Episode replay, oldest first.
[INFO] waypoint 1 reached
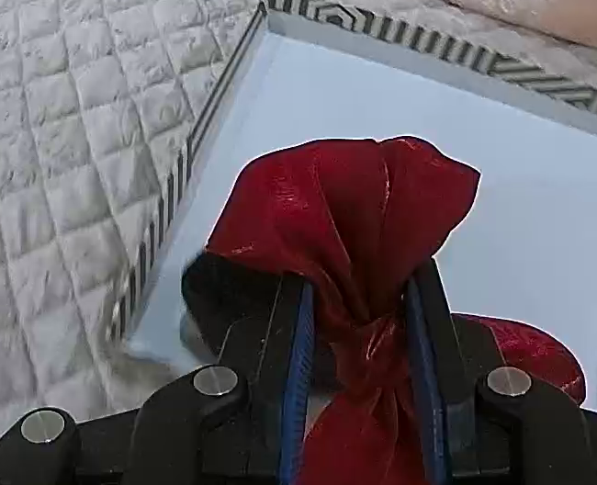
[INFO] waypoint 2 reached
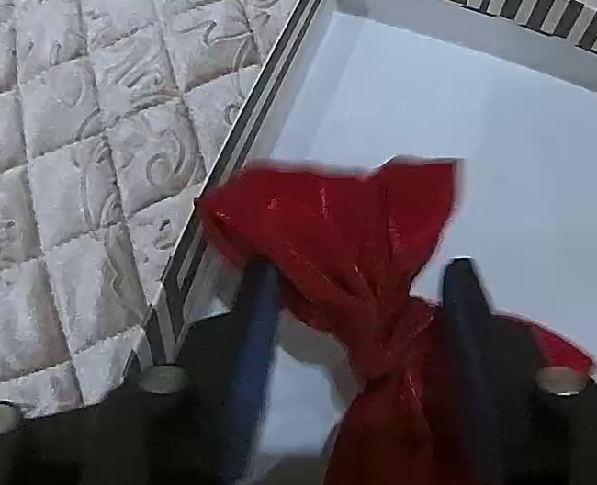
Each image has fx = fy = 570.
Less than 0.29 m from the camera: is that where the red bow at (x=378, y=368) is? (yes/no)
yes

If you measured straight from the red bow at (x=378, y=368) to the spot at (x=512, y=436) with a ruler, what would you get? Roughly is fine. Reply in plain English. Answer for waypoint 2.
Measured point to point, the red bow at (x=378, y=368) and the spot at (x=512, y=436) are 0.05 m apart.

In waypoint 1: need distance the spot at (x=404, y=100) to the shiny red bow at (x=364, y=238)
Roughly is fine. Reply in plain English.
The segment joining the spot at (x=404, y=100) and the shiny red bow at (x=364, y=238) has a length of 0.24 m.

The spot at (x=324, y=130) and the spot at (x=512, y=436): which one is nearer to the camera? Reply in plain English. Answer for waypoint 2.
In the depth comparison of the spot at (x=324, y=130) and the spot at (x=512, y=436), the closer one is the spot at (x=512, y=436).

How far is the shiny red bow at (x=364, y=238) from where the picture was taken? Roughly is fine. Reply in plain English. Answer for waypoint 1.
Looking through the camera, the shiny red bow at (x=364, y=238) is about 0.11 m away.

